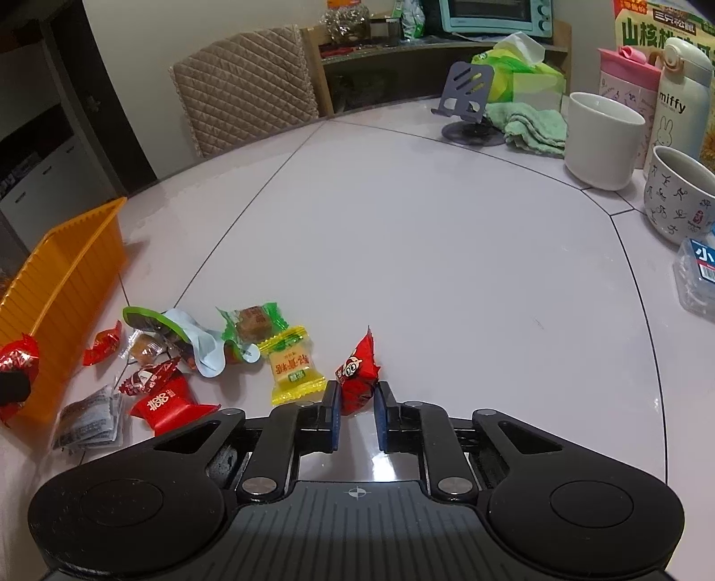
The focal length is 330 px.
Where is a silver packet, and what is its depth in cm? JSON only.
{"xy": [90, 420], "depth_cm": 16.8}
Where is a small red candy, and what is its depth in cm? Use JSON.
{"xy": [358, 375], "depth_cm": 13.9}
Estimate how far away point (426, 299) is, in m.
0.215
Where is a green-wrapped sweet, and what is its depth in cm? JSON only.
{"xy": [250, 324], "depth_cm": 20.3}
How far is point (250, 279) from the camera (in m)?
0.259
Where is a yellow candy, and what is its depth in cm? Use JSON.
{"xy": [293, 366], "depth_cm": 18.3}
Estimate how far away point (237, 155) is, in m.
0.450
